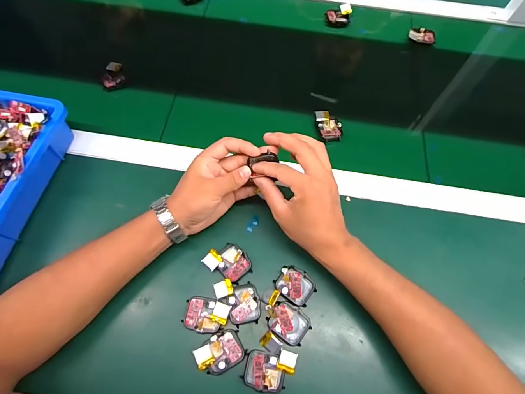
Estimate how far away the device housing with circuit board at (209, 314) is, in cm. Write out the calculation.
Opposite edges: (186, 309), (227, 321)
Real size ≈ 5.0 cm
Apparent size = √((227 − 186)² + (321 − 309)²) = 43 px
Focal length ≈ 310 px
Depth = focal length × real size / apparent size = 310 × 5.0 / 43 = 36.0 cm
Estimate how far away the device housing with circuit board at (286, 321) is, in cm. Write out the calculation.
Opposite edges: (267, 308), (303, 338)
Real size ≈ 5.5 cm
Apparent size = √((303 − 267)² + (338 − 308)²) = 47 px
Depth = focal length × real size / apparent size = 310 × 5.5 / 47 = 36.3 cm
